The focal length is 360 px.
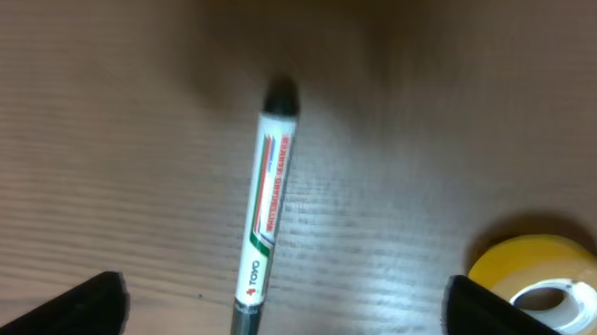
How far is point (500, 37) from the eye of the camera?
0.457 ft

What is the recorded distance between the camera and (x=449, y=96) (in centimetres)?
14.8

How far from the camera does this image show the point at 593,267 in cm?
14.8

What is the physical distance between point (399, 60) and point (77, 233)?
0.18m

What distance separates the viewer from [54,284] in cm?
19.9

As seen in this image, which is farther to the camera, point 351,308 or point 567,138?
point 351,308

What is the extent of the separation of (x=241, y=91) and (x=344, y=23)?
0.166 feet

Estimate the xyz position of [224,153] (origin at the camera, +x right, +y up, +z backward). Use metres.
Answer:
(-0.034, 0.007, -0.164)

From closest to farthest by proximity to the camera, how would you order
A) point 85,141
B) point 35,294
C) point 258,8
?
point 258,8, point 85,141, point 35,294

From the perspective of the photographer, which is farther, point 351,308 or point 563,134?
point 351,308

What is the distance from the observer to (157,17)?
0.15 m

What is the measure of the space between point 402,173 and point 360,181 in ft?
0.06

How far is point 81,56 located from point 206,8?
0.204 ft

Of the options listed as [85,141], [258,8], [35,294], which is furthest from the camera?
[35,294]

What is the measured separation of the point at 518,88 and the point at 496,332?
0.346 feet

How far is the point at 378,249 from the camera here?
0.17m

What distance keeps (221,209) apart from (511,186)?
130 mm

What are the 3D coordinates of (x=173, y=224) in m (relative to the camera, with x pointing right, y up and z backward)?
(-0.063, -0.028, -0.179)

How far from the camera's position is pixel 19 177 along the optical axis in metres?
0.18

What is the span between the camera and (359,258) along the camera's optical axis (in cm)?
17.5

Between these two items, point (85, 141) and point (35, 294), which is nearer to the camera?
point (85, 141)

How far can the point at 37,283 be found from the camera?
0.655 ft

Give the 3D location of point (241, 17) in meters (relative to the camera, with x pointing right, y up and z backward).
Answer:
(-0.023, 0.061, -0.145)
